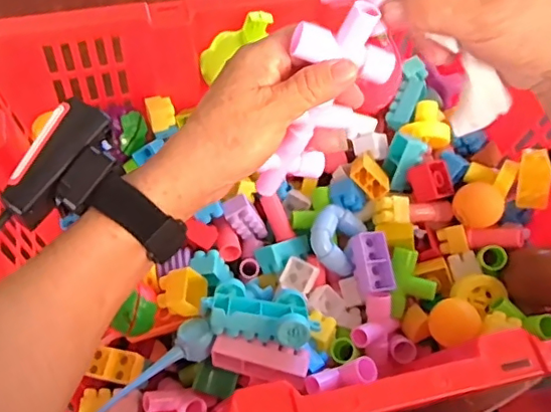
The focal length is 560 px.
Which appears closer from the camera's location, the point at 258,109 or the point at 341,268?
the point at 258,109

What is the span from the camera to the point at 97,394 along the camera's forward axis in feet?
1.419

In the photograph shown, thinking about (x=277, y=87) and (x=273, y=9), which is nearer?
(x=277, y=87)

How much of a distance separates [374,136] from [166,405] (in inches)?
11.33

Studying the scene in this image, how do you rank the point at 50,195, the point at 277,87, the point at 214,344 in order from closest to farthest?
the point at 50,195 → the point at 277,87 → the point at 214,344

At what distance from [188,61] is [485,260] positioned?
0.302 m

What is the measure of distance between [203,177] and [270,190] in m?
0.089

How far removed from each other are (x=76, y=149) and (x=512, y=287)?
1.140ft

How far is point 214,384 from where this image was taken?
42.5 centimetres

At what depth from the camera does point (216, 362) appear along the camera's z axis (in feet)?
1.361

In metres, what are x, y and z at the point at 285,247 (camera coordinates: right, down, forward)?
(0.007, 0.035, 0.466)

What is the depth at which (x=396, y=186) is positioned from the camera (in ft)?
1.641

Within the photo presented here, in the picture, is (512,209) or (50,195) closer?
(50,195)

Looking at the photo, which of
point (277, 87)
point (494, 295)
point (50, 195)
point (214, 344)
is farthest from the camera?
point (494, 295)

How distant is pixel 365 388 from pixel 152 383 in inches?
7.83

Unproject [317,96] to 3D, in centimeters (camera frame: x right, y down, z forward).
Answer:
(2.2, -6.0, 31.3)

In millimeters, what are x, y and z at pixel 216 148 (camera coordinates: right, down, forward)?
(-31, -31, 297)

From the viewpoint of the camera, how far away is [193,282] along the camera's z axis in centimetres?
43.7

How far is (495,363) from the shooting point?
0.343 m

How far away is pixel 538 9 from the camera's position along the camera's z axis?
0.289 metres

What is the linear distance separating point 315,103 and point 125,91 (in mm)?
257

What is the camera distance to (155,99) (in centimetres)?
50.4

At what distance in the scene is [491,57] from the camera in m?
0.304
